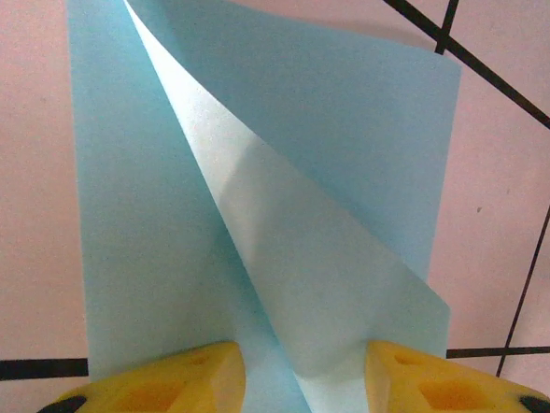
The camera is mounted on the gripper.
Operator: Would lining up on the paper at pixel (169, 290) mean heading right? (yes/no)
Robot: No.
